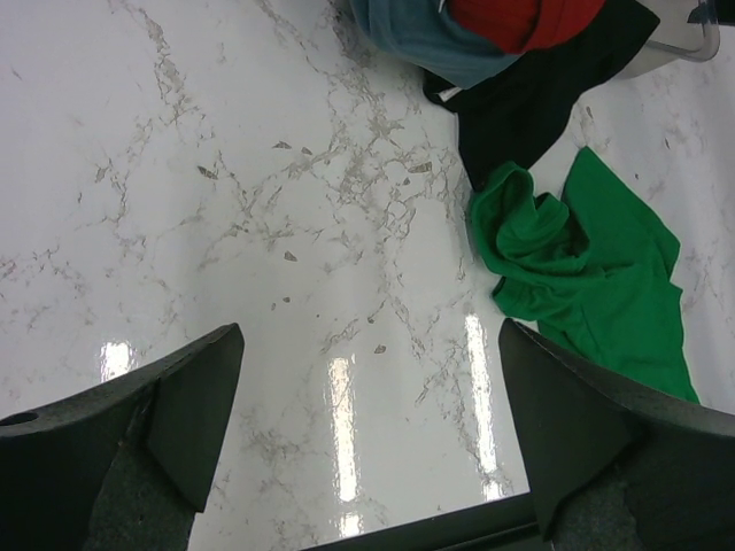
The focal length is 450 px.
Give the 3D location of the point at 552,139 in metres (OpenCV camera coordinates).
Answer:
(0.175, -0.135, 0.437)

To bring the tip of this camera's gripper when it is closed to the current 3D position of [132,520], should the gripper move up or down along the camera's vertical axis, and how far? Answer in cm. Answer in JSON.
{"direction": "down", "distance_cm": 2.6}

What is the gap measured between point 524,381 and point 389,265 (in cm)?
26.3

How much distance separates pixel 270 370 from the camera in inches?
13.18

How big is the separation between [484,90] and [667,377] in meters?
0.349

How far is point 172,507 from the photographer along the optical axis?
0.322 ft

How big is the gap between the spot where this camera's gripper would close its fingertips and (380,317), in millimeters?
225

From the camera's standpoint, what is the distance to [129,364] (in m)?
0.301

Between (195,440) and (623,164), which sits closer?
(195,440)

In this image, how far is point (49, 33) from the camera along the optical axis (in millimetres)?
311

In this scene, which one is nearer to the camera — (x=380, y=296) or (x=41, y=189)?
(x=41, y=189)

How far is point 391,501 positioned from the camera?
0.355 metres

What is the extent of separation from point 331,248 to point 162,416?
27.8 cm

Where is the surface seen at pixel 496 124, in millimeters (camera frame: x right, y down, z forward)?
(114, -142, 415)

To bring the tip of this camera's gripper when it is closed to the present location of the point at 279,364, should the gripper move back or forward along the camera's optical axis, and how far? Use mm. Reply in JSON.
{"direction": "forward", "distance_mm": 189}

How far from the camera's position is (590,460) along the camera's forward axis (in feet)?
0.287

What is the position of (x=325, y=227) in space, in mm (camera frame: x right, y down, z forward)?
(-39, -41, 367)

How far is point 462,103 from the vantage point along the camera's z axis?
0.415 meters

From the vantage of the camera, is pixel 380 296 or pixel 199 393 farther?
pixel 380 296

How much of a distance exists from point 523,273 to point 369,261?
0.137 metres

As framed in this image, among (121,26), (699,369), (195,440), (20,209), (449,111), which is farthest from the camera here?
(699,369)

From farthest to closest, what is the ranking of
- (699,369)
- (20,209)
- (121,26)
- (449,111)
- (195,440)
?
(699,369), (449,111), (121,26), (20,209), (195,440)

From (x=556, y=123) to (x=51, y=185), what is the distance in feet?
1.369

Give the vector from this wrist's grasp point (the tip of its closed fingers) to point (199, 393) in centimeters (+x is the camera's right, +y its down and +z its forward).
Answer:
(-4.2, 1.0, -3.7)

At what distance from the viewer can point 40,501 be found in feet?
0.199

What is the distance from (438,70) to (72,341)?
326 millimetres

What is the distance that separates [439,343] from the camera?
391 millimetres
